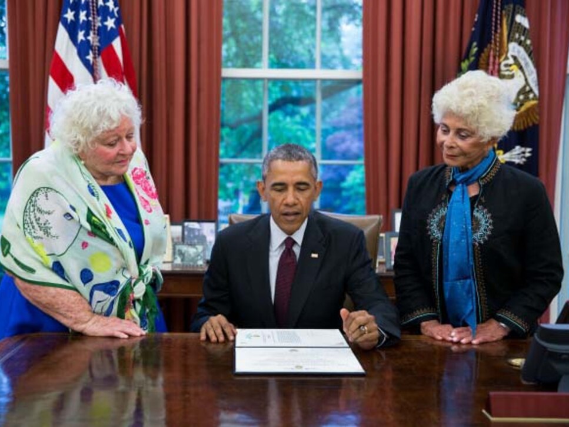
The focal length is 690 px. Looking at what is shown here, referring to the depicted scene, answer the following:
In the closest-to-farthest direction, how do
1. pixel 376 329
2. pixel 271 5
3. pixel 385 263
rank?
pixel 376 329
pixel 385 263
pixel 271 5

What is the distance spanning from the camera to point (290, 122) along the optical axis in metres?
4.64

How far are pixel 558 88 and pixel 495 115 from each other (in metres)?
2.36

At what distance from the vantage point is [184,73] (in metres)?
4.14

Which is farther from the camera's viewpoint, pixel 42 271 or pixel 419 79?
pixel 419 79

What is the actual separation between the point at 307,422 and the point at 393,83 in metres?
3.16

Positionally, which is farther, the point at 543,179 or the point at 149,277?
the point at 543,179

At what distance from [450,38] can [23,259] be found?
3031 mm

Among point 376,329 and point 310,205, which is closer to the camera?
point 376,329

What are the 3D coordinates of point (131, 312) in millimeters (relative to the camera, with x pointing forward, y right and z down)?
(2141, -477, 308)

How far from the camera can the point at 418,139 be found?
13.8ft

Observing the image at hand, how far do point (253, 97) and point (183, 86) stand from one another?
580 mm

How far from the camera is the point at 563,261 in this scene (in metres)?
4.53

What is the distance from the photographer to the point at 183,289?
3.62m

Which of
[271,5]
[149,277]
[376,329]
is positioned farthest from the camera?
[271,5]

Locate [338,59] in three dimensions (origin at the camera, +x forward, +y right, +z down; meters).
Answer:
(4.55, 0.36, -1.02)

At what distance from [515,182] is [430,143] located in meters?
2.12

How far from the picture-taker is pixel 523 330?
2.03m

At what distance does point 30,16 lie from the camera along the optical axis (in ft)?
13.2

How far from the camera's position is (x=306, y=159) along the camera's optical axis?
86.8 inches

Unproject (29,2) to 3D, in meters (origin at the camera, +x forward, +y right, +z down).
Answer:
(4.00, -1.49, -1.23)

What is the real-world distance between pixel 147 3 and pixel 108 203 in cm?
238

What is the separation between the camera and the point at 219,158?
4.30 metres
